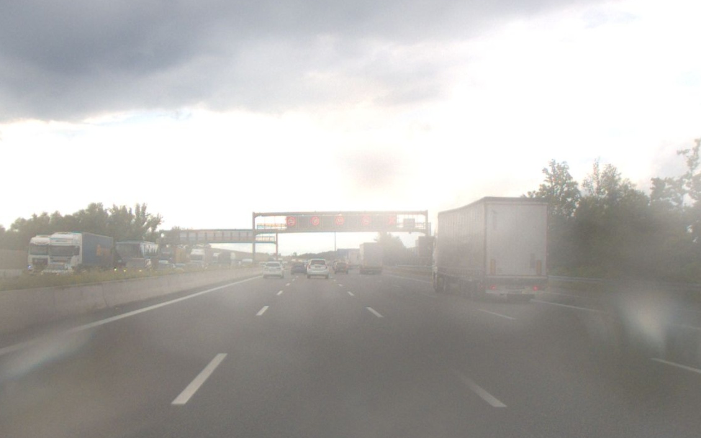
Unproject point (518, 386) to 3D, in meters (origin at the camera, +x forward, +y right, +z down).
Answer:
(12.92, 2.16, 2.05)

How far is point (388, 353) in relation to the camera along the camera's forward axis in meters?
17.2

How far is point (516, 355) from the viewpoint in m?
17.2

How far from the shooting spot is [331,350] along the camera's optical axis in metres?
17.7

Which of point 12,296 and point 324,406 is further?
point 12,296

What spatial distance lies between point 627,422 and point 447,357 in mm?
6864

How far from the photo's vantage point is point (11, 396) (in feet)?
37.1

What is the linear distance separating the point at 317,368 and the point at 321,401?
3599 millimetres

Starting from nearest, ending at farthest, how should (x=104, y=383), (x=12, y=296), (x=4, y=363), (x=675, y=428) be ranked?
1. (x=675, y=428)
2. (x=104, y=383)
3. (x=4, y=363)
4. (x=12, y=296)

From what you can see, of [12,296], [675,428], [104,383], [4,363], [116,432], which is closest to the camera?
[116,432]

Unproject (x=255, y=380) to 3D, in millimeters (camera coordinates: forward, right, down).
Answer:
(13012, -1240, 2011)

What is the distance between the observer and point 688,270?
5850 centimetres

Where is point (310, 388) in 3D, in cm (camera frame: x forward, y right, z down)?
(1221, -49, 198)

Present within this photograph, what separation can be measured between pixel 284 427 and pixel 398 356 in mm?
7280

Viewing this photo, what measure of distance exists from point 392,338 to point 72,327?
24.9 feet

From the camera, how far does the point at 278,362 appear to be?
15479mm

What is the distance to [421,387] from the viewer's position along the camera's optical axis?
41.3 ft

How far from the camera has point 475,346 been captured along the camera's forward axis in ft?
61.1

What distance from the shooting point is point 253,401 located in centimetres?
1107

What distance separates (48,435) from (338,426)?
8.65ft

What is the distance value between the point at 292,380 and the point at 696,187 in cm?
6019

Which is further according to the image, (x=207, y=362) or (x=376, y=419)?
(x=207, y=362)
